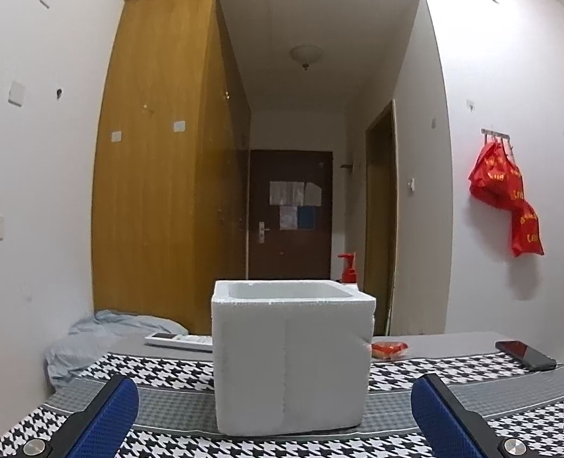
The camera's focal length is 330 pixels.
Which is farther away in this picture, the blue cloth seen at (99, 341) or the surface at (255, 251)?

The surface at (255, 251).

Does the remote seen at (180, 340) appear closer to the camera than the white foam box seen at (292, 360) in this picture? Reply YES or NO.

NO.

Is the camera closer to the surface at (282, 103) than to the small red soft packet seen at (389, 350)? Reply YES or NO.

NO.

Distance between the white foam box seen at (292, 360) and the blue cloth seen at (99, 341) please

About 1.260 m.

